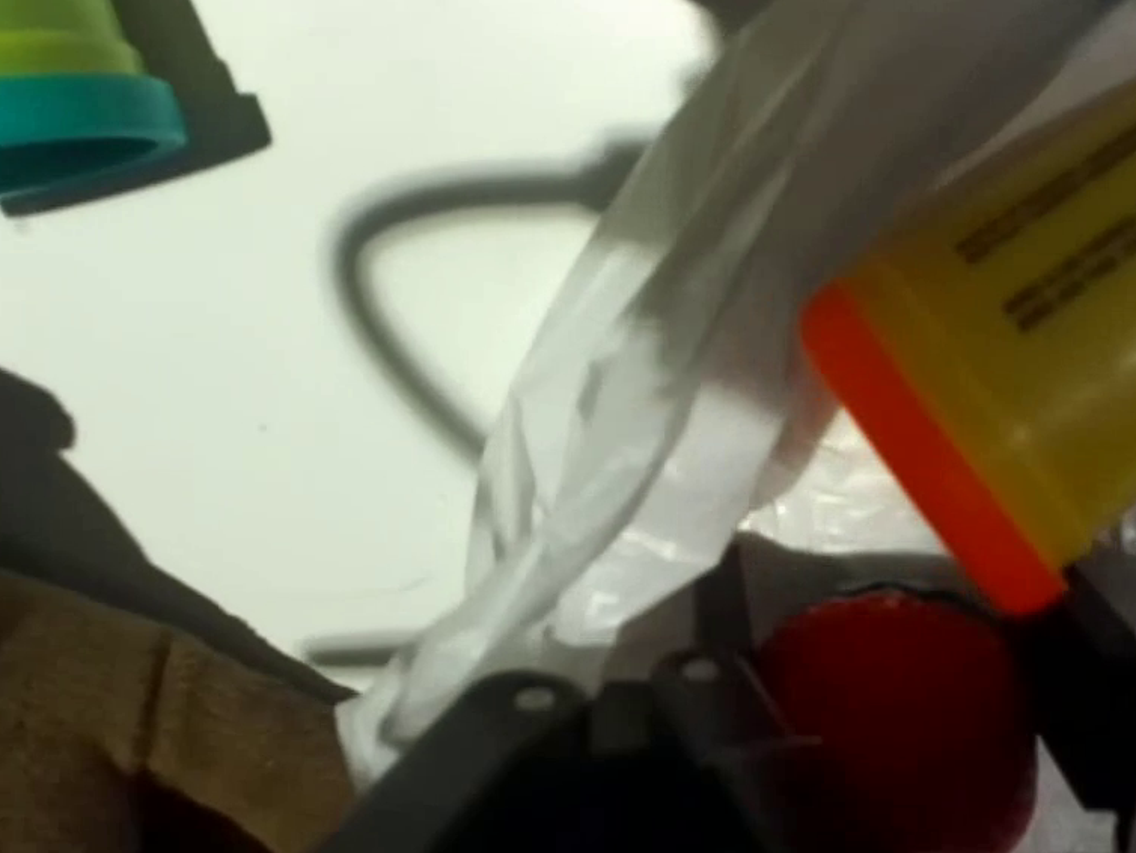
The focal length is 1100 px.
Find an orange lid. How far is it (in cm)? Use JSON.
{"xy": [934, 443], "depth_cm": 11.5}
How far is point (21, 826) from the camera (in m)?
0.159
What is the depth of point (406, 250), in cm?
17.6
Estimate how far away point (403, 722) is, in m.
0.149
